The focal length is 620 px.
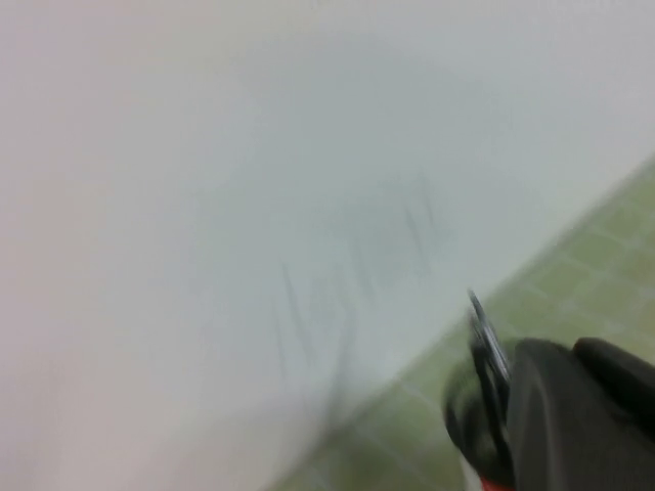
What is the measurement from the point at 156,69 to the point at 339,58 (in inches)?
3.91

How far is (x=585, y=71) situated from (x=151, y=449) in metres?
0.41

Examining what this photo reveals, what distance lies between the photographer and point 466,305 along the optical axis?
1.682 ft

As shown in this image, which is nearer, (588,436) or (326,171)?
(588,436)

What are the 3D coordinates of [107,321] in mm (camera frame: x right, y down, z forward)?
(-102, 30, 295)

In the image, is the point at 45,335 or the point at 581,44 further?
the point at 581,44

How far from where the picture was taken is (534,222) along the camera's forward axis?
530mm

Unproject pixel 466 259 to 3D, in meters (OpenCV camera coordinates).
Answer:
(0.110, 0.000, 0.483)

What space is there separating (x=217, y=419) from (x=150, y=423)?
4.6cm

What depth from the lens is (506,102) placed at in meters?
0.43

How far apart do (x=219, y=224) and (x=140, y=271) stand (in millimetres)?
45

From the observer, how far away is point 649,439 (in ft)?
0.25

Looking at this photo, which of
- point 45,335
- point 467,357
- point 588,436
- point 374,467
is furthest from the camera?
point 467,357

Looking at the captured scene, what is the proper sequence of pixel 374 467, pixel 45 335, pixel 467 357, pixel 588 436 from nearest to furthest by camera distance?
pixel 588 436
pixel 45 335
pixel 374 467
pixel 467 357

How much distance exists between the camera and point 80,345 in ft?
0.95

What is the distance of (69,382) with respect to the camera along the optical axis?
29.5 centimetres

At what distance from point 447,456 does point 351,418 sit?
7.7cm

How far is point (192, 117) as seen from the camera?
0.908 ft

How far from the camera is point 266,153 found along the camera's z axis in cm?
31.2

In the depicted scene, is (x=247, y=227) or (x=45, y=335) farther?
(x=247, y=227)

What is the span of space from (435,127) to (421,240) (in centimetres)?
8.2

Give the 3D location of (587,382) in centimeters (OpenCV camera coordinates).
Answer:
(3.9, 1.8, 9.1)

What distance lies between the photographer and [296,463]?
1.467 ft
